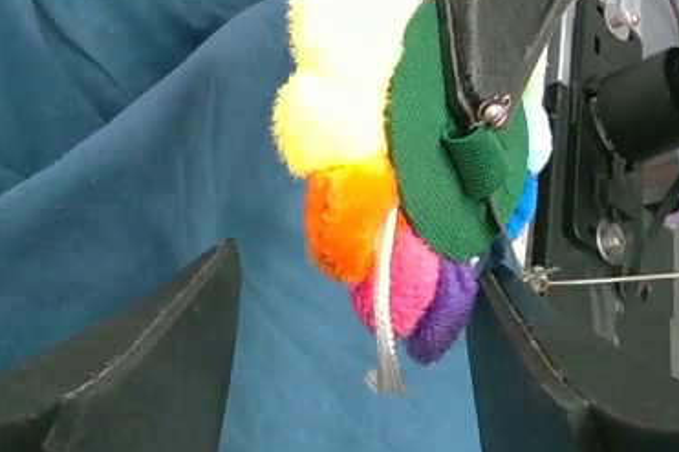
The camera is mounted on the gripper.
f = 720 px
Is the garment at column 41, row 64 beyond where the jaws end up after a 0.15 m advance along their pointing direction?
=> no
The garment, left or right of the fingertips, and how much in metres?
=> left by 0.108 m
